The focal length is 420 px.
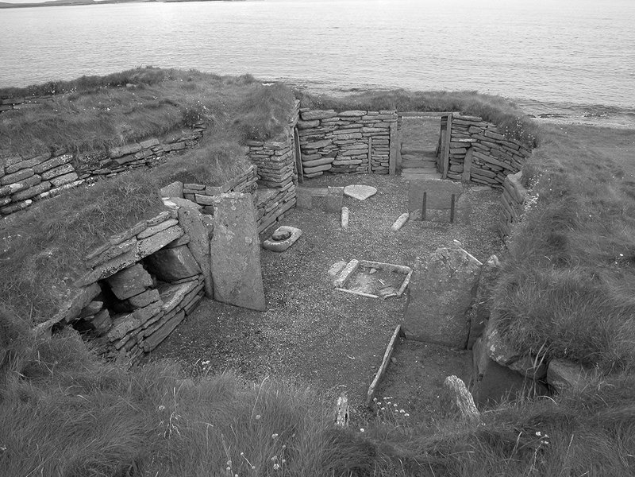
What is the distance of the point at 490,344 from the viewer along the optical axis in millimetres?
5125

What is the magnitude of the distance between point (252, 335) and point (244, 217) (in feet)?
6.89

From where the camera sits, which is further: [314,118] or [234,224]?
[314,118]

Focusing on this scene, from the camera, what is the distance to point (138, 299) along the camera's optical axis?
6961 millimetres

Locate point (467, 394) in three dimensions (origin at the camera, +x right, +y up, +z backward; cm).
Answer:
(171, -178, -480)

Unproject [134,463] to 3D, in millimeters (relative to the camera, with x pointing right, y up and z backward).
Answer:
(-1371, -1686, -3156)

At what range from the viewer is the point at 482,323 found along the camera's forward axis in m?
6.53

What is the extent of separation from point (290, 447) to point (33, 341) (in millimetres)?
3391

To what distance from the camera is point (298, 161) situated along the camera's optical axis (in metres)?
14.4

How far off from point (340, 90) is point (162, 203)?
2541 cm

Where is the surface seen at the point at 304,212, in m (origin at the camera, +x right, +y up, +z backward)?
(-0.39, 0.76, -12.41)

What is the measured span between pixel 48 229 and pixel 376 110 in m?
11.3

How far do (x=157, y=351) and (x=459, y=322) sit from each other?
16.5ft

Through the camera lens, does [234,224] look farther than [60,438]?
Yes

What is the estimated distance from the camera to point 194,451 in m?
3.21

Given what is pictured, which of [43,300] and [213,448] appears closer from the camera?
[213,448]

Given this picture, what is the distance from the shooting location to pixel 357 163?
15031 mm

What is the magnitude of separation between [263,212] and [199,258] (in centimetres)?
339

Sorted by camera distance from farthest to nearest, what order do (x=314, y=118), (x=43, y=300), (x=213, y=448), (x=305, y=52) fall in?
1. (x=305, y=52)
2. (x=314, y=118)
3. (x=43, y=300)
4. (x=213, y=448)

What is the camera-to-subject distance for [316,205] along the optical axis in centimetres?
1256

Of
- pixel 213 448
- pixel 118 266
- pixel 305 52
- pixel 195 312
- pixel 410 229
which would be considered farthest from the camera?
pixel 305 52

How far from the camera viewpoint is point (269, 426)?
3434mm

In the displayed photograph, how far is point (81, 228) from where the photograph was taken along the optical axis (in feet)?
21.5
